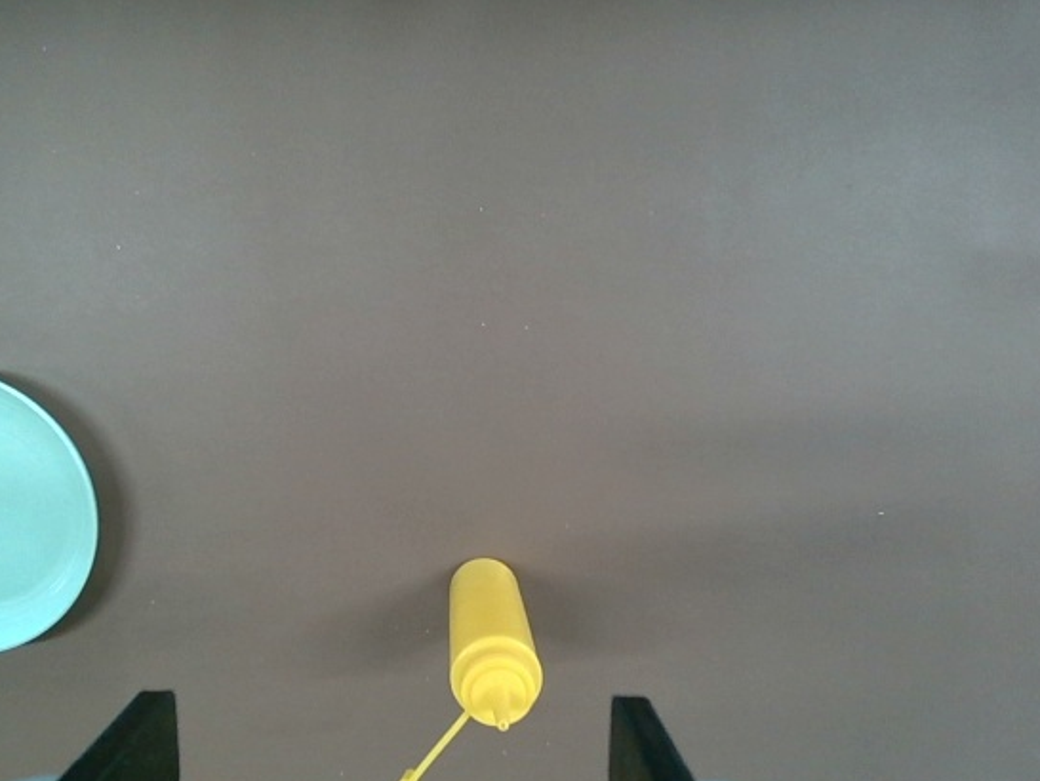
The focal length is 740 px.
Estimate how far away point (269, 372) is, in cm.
49.2
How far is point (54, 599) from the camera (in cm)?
50.3
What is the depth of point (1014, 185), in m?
0.47
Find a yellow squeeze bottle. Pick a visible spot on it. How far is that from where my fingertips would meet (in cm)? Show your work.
Where the fingertips would meet: pixel (400, 711), depth: about 16.4 cm
Yellow squeeze bottle: pixel (496, 667), depth: about 37.5 cm
Forward = object depth - fingertip depth = 37.5 - 16.4 = 21.1 cm
Right of the fingertips: about 3.5 cm
Down from the fingertips: about 5.4 cm
Total distance = sqrt(forward^2 + right^2 + down^2) = sqrt(21.1^2 + 3.5^2 + 5.4^2) = 22.1 cm
